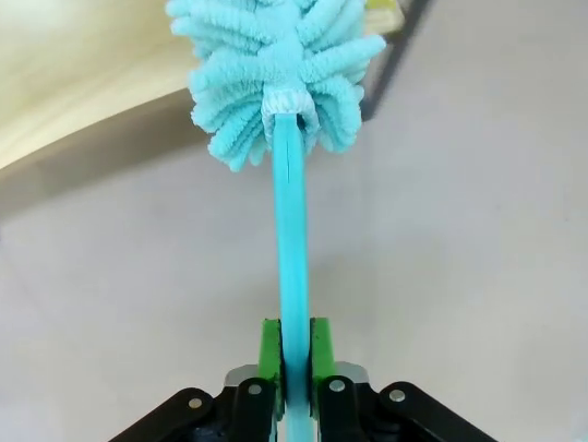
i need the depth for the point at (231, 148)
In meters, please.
0.142

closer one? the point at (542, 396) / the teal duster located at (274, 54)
teal duster located at (274, 54)

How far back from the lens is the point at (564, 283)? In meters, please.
0.296

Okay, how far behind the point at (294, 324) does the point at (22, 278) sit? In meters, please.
0.235

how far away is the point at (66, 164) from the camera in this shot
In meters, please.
0.354

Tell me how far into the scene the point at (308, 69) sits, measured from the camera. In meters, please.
0.124

